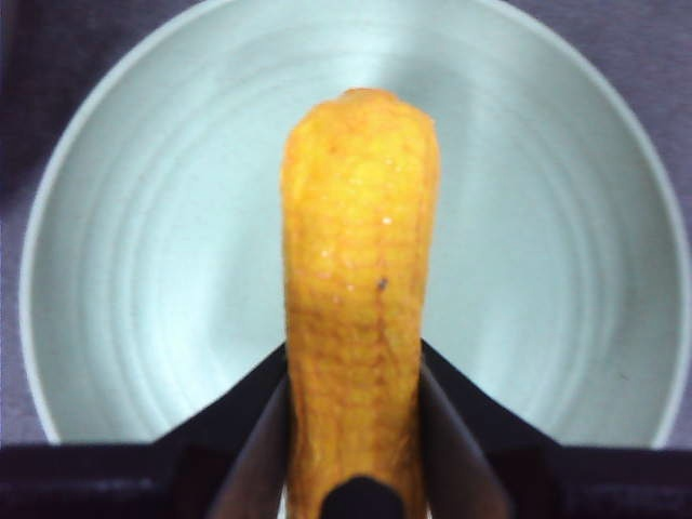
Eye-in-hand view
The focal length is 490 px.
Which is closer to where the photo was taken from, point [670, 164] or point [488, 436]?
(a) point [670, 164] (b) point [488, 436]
(b)
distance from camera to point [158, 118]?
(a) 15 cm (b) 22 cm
(a)
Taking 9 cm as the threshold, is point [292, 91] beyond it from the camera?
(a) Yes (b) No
(a)
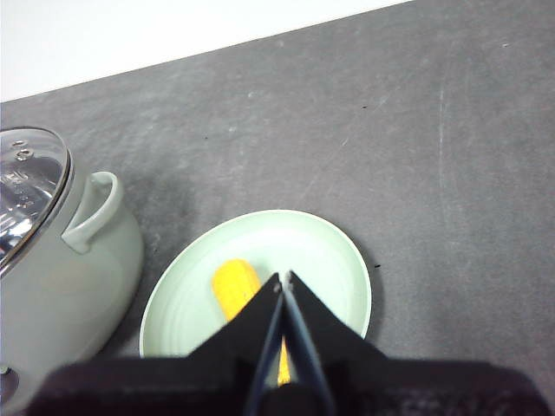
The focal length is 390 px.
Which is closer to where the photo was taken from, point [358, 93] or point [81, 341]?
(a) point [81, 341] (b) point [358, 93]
(a)
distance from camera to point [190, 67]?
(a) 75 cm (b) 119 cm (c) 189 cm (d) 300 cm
(a)
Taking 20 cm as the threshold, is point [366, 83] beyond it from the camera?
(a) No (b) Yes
(b)
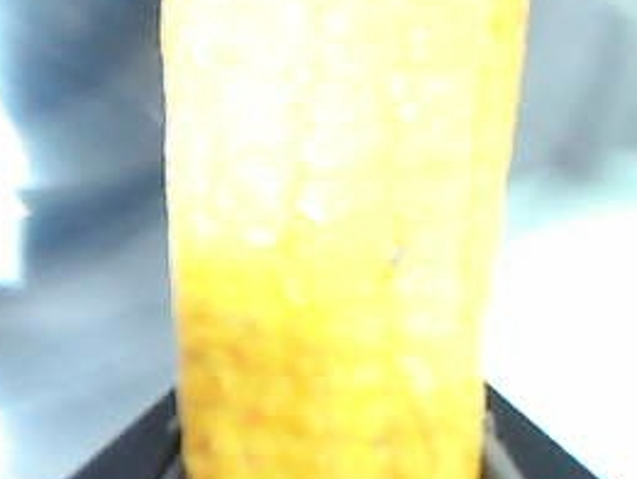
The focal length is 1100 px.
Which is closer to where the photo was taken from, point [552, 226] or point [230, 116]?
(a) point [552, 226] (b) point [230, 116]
(b)
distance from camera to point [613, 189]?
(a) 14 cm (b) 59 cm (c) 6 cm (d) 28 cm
(d)
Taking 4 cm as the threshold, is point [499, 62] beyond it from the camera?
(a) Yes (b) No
(a)
